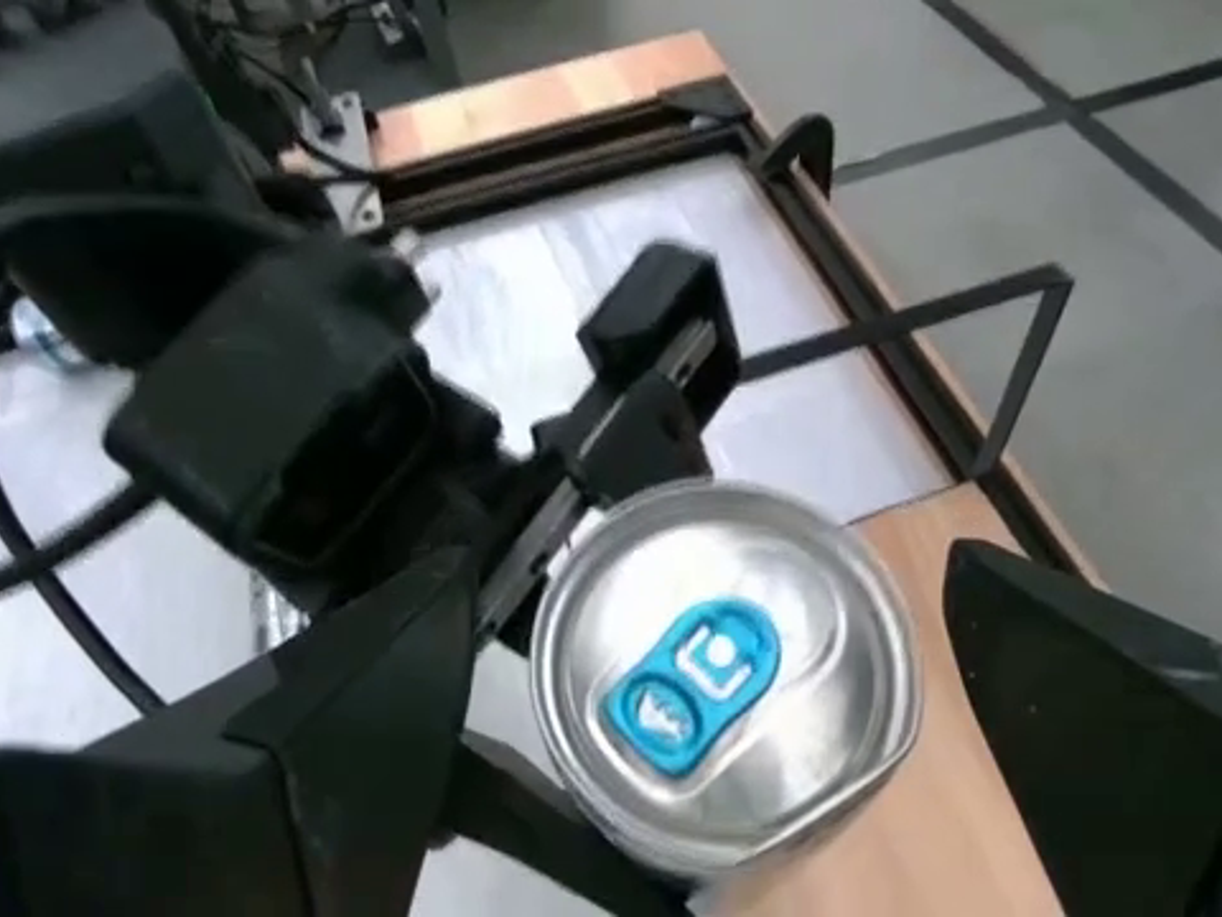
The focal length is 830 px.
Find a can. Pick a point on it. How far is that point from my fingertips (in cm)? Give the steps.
Where the fingertips would meet: pixel (708, 598), depth ≈ 10.9 cm
Can: pixel (726, 691), depth ≈ 11.9 cm
Forward = object depth - fingertip depth = 11.9 - 10.9 = 1.0 cm
Right of the fingertips ≈ 0.4 cm
Down from the fingertips ≈ 1.5 cm
Distance = √(forward² + right² + down²) = √(1.0² + 0.4² + 1.5²) = 1.8 cm
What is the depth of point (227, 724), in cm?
6.1
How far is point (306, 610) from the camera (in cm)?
18.2
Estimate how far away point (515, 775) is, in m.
0.167
